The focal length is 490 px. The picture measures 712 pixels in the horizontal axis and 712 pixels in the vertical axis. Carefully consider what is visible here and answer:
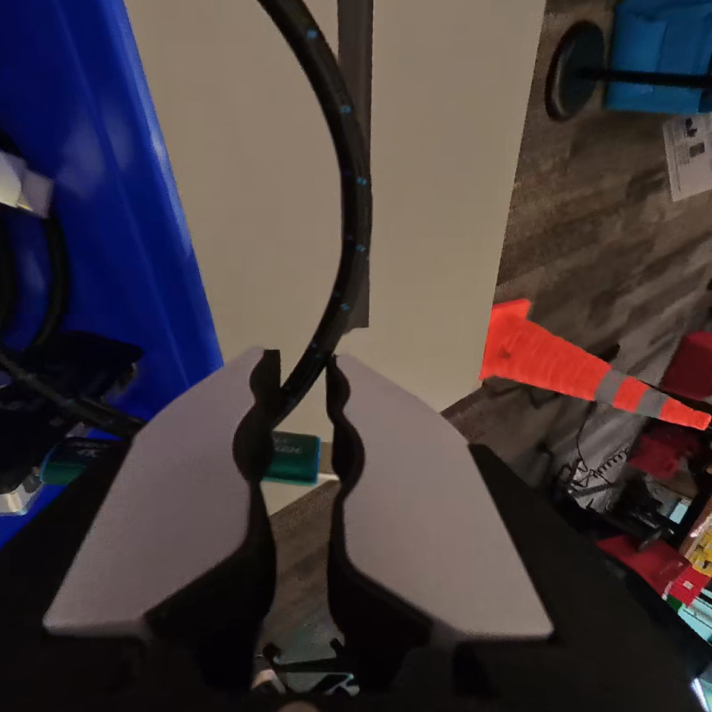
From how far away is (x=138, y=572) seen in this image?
0.207ft

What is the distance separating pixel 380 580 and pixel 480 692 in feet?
0.06

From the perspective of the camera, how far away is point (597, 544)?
2254mm

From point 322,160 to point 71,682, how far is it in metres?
0.28

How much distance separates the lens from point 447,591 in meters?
0.07

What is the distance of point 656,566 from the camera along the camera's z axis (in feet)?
7.13

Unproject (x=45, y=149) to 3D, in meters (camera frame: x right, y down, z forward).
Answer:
(-0.112, -0.073, 0.170)

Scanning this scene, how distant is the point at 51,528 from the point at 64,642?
0.02 m

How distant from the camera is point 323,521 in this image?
1.65 metres

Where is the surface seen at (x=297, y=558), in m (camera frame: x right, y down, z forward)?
(-0.211, 0.709, 1.624)

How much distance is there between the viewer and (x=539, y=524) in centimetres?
7.9

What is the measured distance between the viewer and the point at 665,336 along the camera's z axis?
3433 mm

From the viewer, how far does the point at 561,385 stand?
1.69 meters

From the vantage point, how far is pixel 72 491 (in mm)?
75

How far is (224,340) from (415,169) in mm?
169

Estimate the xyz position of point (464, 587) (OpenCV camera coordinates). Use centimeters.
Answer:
(1.5, 3.3, 6.7)
